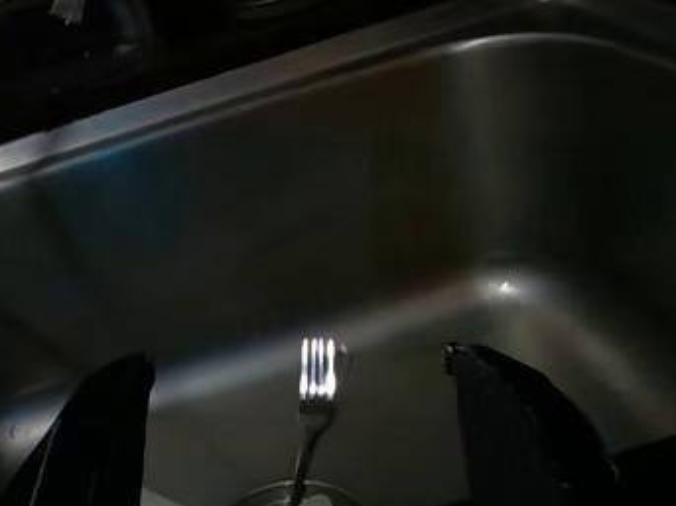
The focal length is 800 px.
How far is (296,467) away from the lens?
468 millimetres

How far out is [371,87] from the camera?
474 mm

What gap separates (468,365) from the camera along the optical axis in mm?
110

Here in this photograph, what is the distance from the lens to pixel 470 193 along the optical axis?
19.76 inches

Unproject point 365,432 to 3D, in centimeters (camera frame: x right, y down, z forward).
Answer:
(1.6, 10.7, 47.9)

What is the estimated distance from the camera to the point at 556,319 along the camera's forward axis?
0.491m

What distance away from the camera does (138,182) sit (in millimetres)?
468

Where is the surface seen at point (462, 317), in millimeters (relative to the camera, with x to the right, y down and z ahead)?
(78, 41, 519)

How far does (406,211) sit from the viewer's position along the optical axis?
1.664ft

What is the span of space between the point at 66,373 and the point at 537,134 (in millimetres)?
334

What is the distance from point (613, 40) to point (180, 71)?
0.797ft

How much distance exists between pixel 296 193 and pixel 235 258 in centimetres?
5.8

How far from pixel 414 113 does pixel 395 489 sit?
22.0 cm

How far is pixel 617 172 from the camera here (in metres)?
0.438

